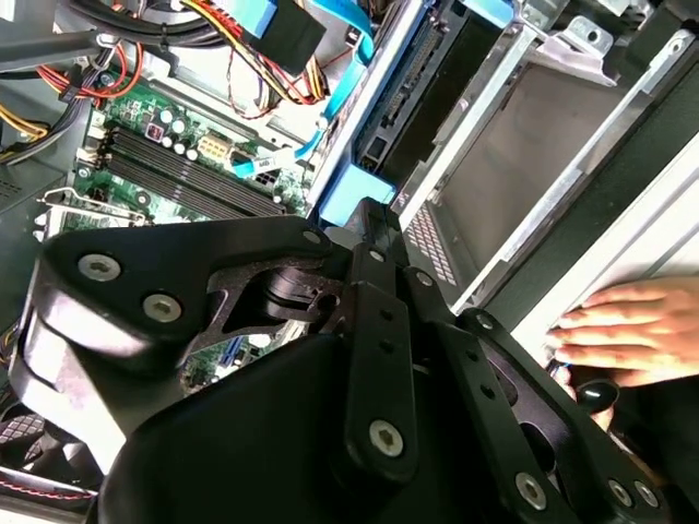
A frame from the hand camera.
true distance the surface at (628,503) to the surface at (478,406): 3.3 centimeters
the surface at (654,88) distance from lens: 14.3 centimeters
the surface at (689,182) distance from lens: 33.8 centimeters
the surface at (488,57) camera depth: 15.3 centimeters
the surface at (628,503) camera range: 7.9 centimeters
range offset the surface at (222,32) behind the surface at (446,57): 6.4 centimeters
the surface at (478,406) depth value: 8.0 centimeters
